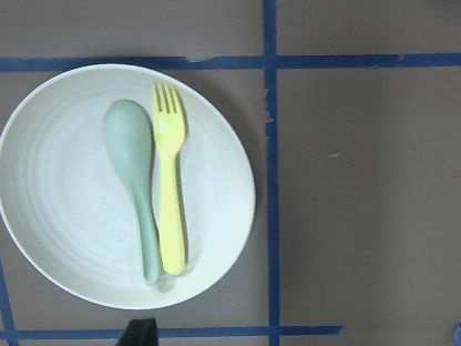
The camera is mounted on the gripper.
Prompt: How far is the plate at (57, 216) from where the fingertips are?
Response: 13 inches

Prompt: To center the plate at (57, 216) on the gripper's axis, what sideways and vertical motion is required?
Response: left by 8 inches; down by 1 inch

